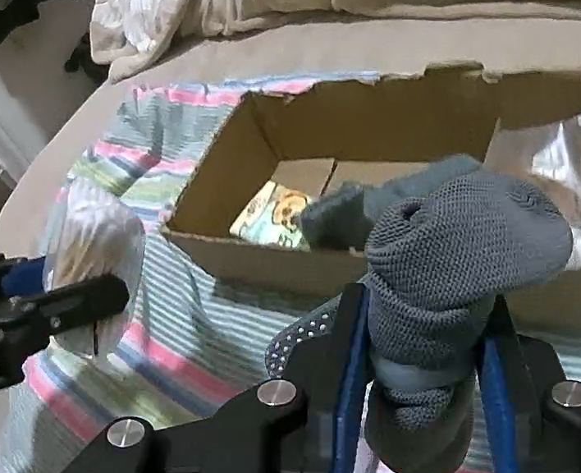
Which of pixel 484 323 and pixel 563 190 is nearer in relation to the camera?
pixel 484 323

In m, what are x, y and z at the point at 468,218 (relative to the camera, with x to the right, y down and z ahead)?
(0.031, -0.003, 0.084)

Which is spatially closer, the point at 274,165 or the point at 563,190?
the point at 563,190

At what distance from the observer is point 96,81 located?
187.2 cm

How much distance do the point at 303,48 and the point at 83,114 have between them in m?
0.44

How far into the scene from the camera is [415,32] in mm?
485

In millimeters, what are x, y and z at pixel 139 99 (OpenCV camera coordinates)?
(-174, -144, 535)

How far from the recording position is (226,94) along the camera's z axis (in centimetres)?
50.0

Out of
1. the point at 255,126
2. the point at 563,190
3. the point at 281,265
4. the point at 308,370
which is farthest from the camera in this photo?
the point at 255,126

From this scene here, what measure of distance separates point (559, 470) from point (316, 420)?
0.125 feet

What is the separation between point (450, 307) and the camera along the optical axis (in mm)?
86

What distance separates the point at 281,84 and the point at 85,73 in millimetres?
1690

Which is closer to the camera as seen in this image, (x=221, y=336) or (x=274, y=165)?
(x=221, y=336)

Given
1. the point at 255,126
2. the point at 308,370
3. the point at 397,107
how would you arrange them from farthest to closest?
the point at 255,126, the point at 397,107, the point at 308,370

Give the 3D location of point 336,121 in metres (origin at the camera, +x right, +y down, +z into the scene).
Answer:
(0.031, -0.078, 0.337)

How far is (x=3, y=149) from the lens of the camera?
152.5 cm

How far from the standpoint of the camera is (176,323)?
346mm

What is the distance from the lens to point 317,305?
295 mm

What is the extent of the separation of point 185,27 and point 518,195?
73.9cm

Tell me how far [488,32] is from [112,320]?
413mm

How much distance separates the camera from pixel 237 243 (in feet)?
0.88

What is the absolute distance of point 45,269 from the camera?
0.24m

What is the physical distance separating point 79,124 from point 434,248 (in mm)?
806
